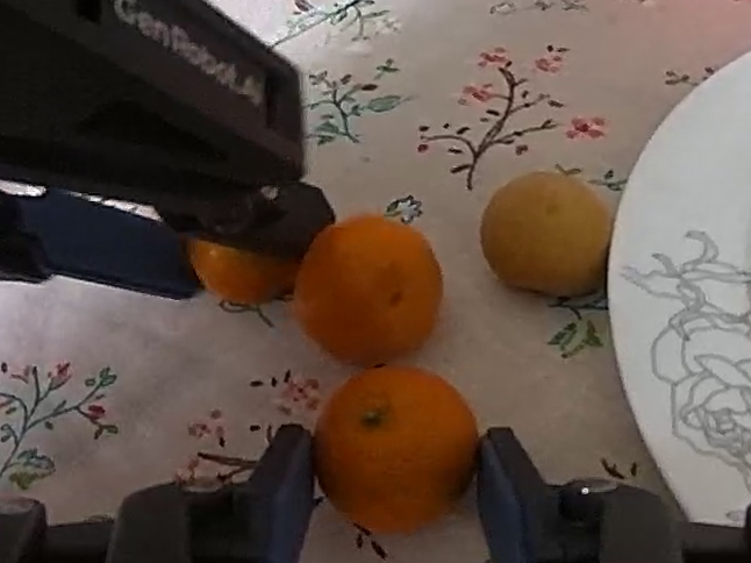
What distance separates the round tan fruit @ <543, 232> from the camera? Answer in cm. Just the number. 18.9
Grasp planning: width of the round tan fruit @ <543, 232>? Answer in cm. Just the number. 3.0
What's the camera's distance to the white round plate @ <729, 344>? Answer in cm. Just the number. 16.7
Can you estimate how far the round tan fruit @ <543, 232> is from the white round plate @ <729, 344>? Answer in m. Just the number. 0.048
